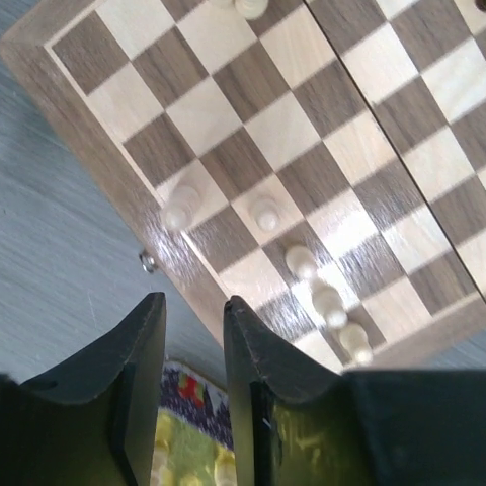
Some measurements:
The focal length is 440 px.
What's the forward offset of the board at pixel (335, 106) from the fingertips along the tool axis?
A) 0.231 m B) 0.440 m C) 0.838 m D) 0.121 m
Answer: D
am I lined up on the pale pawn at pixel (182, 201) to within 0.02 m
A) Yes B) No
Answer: B
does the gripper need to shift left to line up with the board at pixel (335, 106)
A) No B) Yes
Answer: A
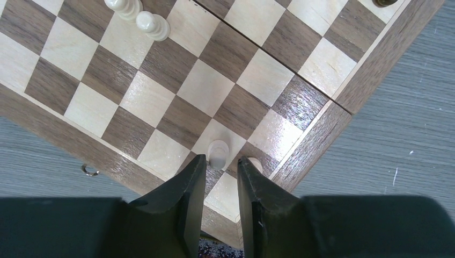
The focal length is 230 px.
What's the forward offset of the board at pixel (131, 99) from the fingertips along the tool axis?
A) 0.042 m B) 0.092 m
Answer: A
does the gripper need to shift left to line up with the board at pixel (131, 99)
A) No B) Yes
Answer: B
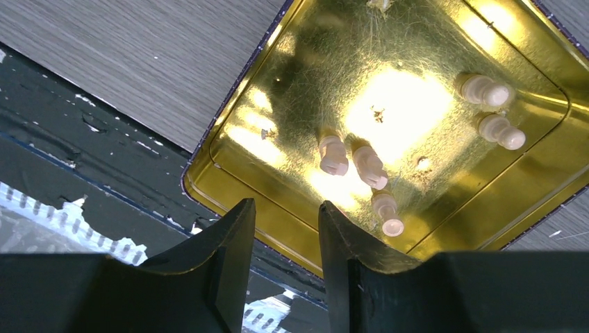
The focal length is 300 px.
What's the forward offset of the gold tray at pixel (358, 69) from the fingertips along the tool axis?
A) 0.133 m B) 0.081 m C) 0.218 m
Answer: B
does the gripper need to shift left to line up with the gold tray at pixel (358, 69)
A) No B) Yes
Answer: A
